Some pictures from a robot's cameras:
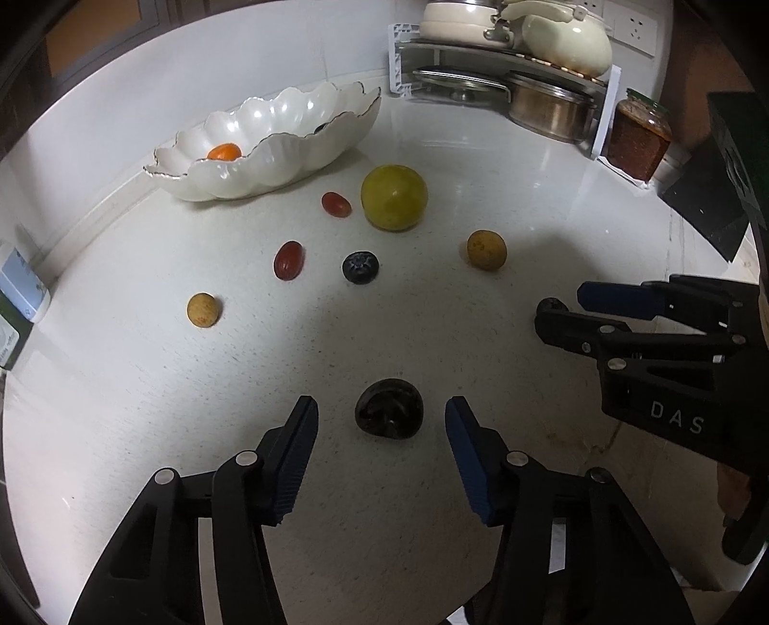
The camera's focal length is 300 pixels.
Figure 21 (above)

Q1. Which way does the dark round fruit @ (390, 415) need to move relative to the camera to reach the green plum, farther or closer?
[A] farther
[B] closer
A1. A

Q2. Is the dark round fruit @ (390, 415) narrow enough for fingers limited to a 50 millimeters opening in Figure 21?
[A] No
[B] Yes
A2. B

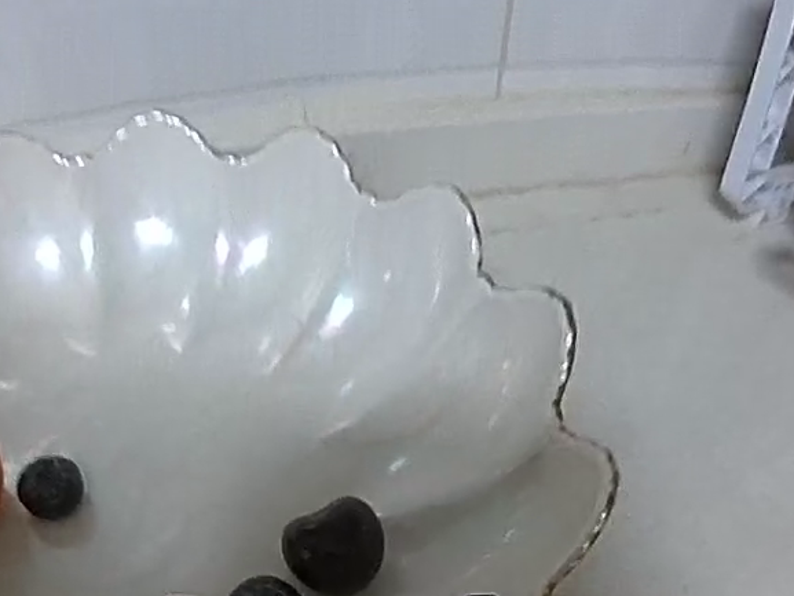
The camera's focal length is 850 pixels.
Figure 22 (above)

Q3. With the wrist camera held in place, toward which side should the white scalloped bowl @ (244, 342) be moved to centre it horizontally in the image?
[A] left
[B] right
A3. B

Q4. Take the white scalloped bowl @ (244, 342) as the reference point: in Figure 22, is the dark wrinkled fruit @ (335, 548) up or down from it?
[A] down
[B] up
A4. A

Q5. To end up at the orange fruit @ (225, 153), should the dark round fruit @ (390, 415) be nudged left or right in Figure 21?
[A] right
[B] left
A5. B

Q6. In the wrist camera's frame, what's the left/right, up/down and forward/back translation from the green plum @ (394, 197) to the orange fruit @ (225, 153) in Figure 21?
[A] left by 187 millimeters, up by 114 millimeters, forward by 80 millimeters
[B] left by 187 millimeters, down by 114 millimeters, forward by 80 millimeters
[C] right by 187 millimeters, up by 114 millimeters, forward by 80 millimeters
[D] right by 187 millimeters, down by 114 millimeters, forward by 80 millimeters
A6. A

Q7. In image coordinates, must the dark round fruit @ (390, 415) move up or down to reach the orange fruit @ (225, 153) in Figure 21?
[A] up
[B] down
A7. A

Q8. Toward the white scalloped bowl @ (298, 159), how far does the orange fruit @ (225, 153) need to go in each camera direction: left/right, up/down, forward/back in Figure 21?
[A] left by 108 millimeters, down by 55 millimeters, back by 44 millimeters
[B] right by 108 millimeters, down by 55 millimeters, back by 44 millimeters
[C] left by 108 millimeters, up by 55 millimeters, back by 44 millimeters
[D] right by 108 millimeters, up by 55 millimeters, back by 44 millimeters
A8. B

